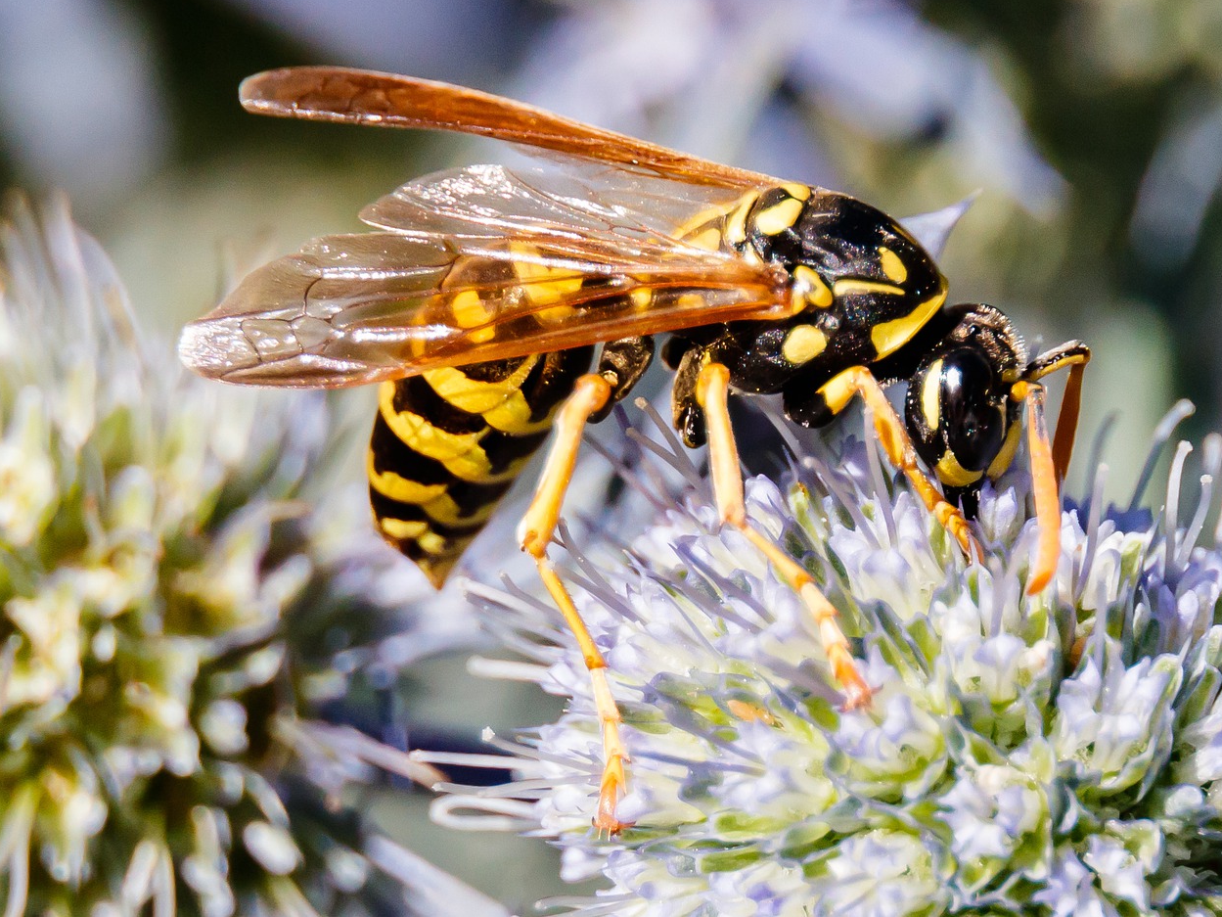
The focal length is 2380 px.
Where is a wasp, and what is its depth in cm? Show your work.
Position in the image: (591, 316)
Edge pixels: (246, 278), (1072, 421)
Size in pixels = sqrt((1072 - 246)^2 + (421 - 278)^2) = 838 px
Real size ≈ 1.7 cm
Depth = focal length * real size / size in pixels = 2380 * 1.7 / 838 = 4.8 cm
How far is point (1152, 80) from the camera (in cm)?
6.9
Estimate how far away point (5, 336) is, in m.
0.060
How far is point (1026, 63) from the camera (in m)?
0.069
